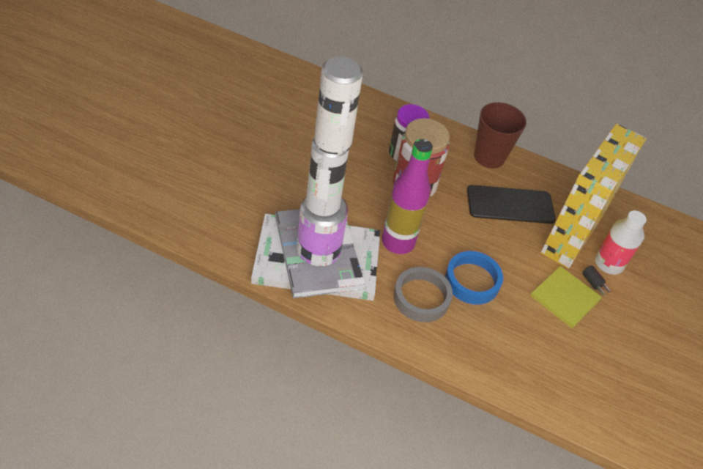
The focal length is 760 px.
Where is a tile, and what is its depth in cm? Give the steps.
Location: (566, 297)
Edge pixels: (545, 280), (586, 312)
Size in the image = √((586 − 545)² + (312 − 280)²) = 52 px
Physical size ≈ 8.6 cm
Depth = focal length × physical size / size in the image = 760 × 8.6 / 52 = 125.7 cm
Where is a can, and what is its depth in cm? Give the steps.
Location: (325, 182)
Edge pixels: (308, 175), (343, 181)
Size in the image = √((343 − 308)² + (181 − 175)²) = 36 px
Physical size ≈ 5.2 cm
Depth = focal length × physical size / size in the image = 760 × 5.2 / 36 = 109.8 cm
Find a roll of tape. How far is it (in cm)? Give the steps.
Location: (481, 262)
Edge pixels: (447, 267), (499, 288)
Size in the image = √((499 − 447)² + (288 − 267)²) = 56 px
Physical size ≈ 9.3 cm
Depth = focal length × physical size / size in the image = 760 × 9.3 / 56 = 126.2 cm
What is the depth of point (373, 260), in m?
1.284
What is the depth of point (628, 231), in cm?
127.8
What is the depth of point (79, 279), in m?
2.013
